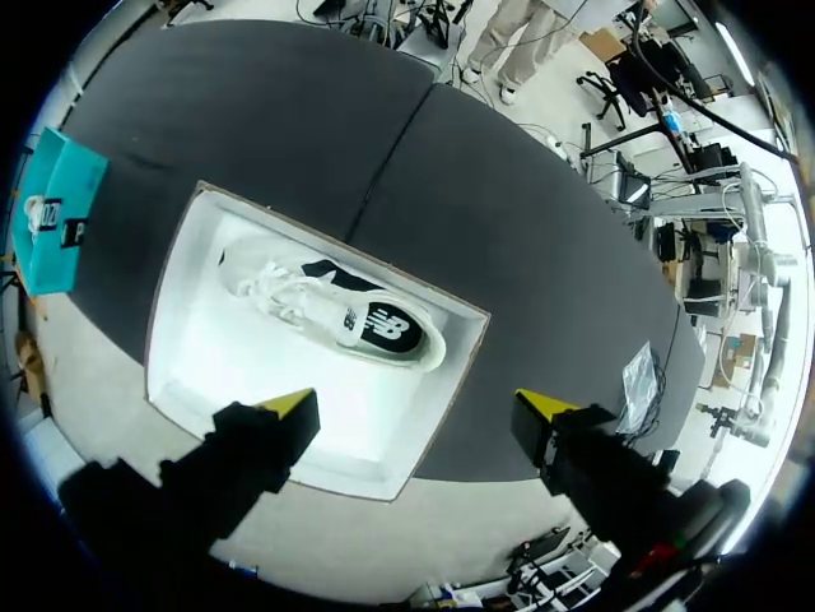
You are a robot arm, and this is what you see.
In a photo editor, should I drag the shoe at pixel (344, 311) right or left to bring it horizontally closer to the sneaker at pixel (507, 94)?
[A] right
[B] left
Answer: [A] right
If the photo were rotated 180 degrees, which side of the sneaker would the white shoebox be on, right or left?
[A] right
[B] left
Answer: [A] right
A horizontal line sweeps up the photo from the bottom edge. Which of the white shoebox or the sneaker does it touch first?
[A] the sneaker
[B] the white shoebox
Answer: [B] the white shoebox
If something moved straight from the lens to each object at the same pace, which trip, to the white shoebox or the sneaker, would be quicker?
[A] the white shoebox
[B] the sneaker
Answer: [A] the white shoebox
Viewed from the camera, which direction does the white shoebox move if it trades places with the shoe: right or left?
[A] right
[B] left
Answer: [A] right
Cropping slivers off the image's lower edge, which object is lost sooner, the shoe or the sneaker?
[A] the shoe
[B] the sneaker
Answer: [A] the shoe
